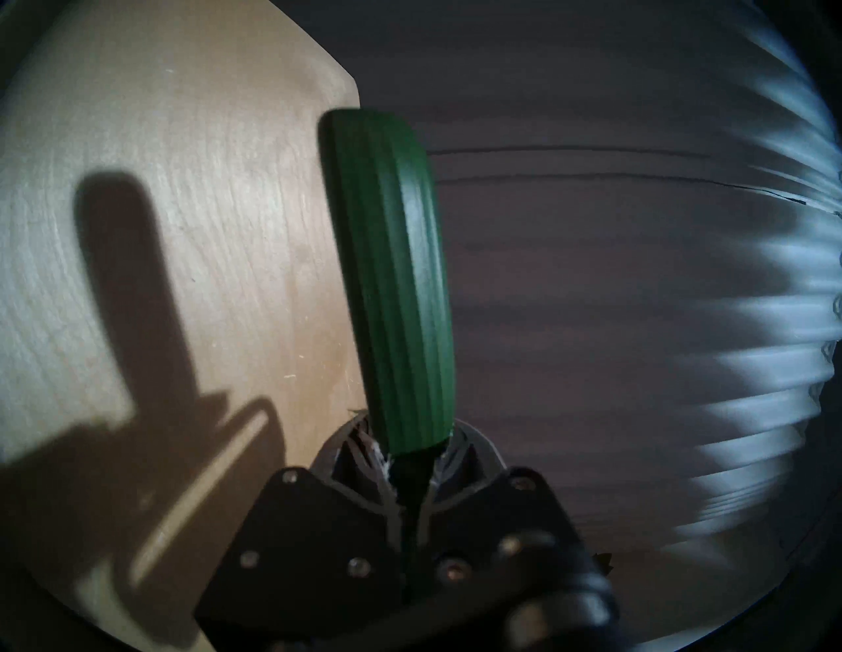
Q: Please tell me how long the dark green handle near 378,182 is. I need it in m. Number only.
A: 0.088
